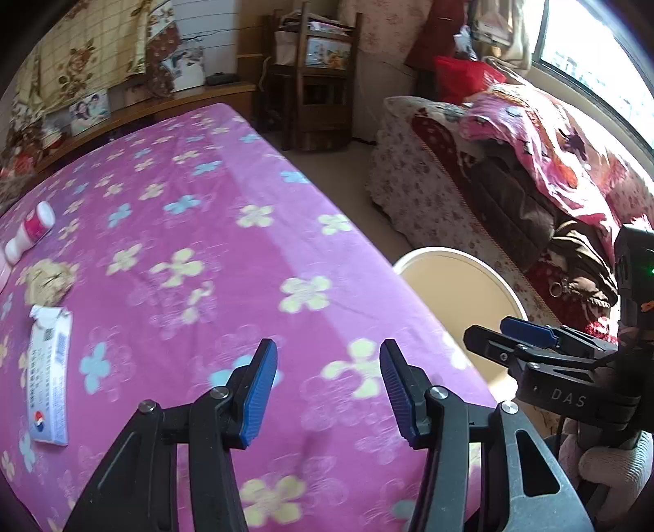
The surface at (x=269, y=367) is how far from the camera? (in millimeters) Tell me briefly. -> 103 mm or so.
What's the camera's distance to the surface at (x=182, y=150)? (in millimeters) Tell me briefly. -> Its depth is about 336 mm.
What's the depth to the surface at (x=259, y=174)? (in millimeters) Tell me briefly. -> That's 298 mm.
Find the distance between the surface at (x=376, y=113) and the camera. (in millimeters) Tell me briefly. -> It's roughly 1286 mm from the lens.
